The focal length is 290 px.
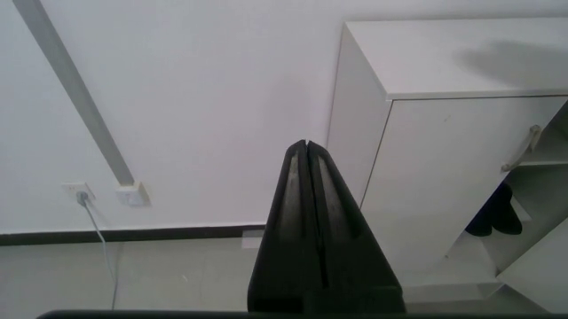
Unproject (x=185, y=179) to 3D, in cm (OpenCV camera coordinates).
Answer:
(-28.1, 4.8, 84.9)

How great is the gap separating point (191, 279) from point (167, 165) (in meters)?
0.413

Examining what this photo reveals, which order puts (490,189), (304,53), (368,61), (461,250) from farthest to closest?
(461,250)
(304,53)
(490,189)
(368,61)

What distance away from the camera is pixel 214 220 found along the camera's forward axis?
0.998 meters

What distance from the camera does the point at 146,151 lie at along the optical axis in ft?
2.514

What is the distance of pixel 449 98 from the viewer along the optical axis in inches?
14.08

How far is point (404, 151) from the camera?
16.32 inches

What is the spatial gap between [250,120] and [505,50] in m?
0.500

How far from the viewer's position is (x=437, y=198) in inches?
20.14

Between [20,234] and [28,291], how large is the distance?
198 millimetres

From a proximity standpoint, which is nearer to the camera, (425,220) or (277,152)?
(425,220)

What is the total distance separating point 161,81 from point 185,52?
9.1 cm

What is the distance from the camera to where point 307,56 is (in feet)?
1.975

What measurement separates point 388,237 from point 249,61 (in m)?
0.461

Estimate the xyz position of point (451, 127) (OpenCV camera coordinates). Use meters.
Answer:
(0.228, -0.048, 0.392)

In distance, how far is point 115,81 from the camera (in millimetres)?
624

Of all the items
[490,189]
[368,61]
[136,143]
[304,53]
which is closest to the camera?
[368,61]

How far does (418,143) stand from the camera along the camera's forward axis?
0.406 meters

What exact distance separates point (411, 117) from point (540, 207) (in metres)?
0.582

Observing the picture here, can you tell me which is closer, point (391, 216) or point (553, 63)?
point (553, 63)

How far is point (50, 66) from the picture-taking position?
590mm

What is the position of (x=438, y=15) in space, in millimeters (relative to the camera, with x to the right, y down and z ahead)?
(301, -285, 558)
